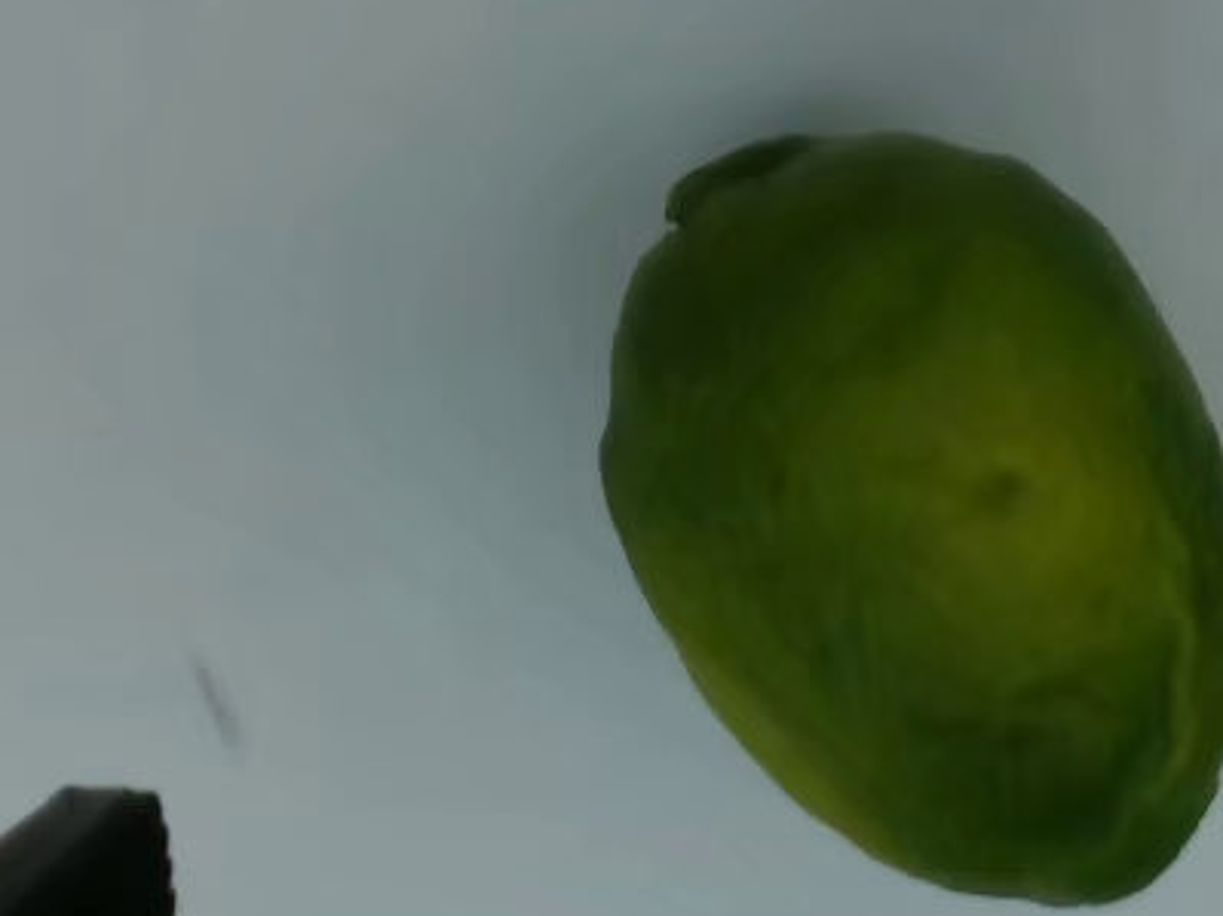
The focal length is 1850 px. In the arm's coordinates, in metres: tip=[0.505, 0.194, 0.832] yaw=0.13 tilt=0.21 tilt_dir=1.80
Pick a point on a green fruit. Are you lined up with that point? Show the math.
Green fruit: at (918, 482)
Spot straight below the gripper: (774, 613)
Error right in the image: about 0.013 m
Error up in the image: about 0.012 m
Image right, in the arm's axes = (cos(yaw), sin(yaw)) = (cos(0.13), sin(0.13)) = (0.992, 0.130)
Image up, in the arm's axes = (-sin(yaw), cos(yaw)) = (-0.130, 0.992)
Move = error right * image right + error up * image up = 0.013 * (0.992, 0.130) + 0.012 * (-0.130, 0.992) = (0.011, 0.014) m
Goal = tip + move = (0.505, 0.194) + (0.011, 0.014) = (0.516, 0.208) m
Distance to move = sqrt(0.011^2 + 0.014^2) = 0.018 m
Lined up (within 0.02 m)? 0.018 < 0.02, so yes
